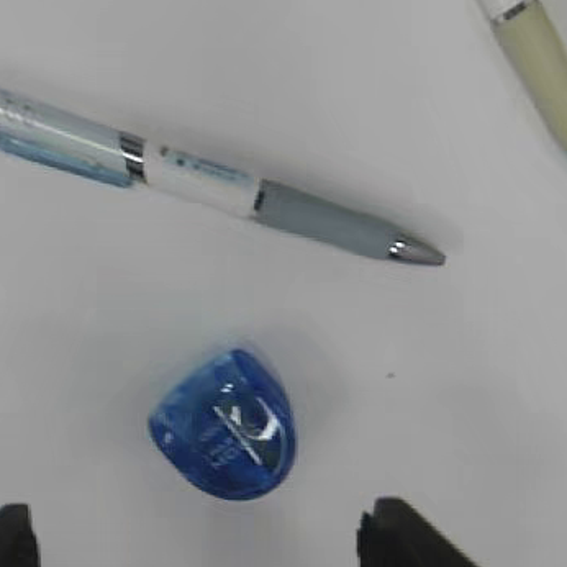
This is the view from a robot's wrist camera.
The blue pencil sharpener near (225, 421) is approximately 38 mm in width.
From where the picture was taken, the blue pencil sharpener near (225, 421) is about 230 mm away.
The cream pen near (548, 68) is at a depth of 207 mm.
